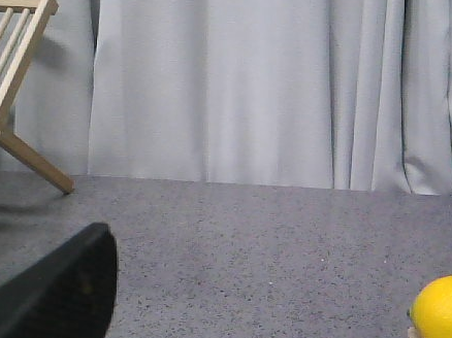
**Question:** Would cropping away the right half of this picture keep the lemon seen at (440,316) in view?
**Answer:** no

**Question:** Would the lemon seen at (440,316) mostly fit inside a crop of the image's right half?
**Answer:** yes

